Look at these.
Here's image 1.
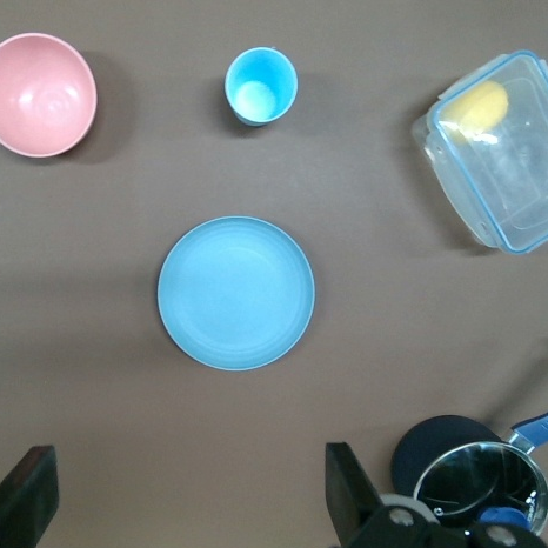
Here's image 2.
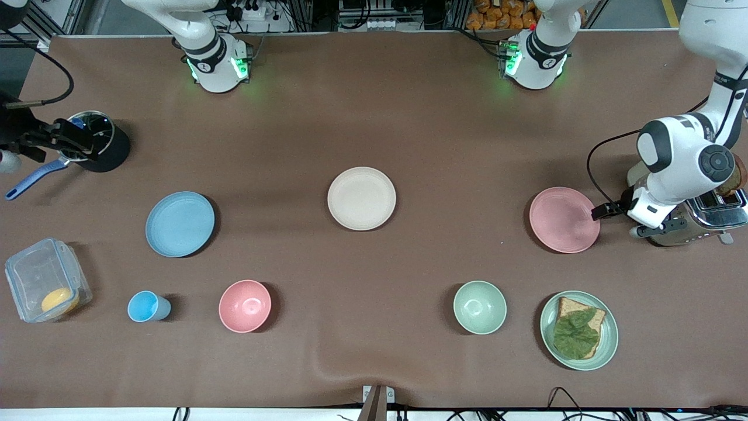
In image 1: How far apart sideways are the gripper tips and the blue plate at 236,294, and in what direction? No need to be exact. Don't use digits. right three centimetres
